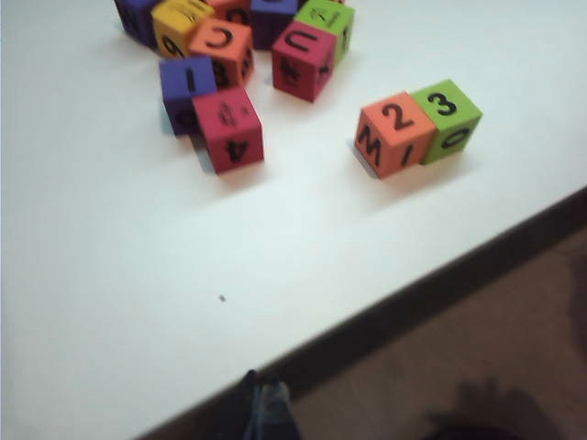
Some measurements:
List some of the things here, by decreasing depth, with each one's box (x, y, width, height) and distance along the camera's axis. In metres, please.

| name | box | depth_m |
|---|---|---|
| purple block | [250, 0, 48, 50] | 0.453 |
| green block | [294, 0, 60, 64] | 0.446 |
| yellow block | [151, 0, 64, 58] | 0.431 |
| orange block | [189, 18, 65, 70] | 0.417 |
| pink block | [272, 21, 65, 81] | 0.416 |
| purple block | [160, 56, 56, 79] | 0.394 |
| green block | [410, 80, 72, 84] | 0.383 |
| orange block | [355, 92, 81, 86] | 0.371 |
| pink block | [193, 87, 70, 86] | 0.369 |

